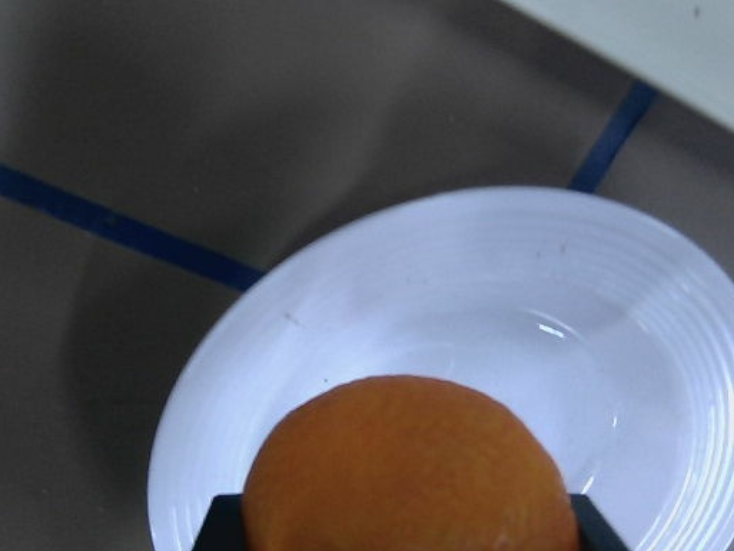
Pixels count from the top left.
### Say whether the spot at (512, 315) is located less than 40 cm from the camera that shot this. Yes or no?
Yes.

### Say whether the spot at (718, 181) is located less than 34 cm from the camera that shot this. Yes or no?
Yes.

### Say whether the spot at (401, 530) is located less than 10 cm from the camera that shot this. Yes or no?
No.

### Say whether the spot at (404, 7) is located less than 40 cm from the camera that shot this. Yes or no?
Yes.

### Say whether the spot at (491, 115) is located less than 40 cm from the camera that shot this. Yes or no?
Yes.

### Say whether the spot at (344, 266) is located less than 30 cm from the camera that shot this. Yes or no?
Yes.

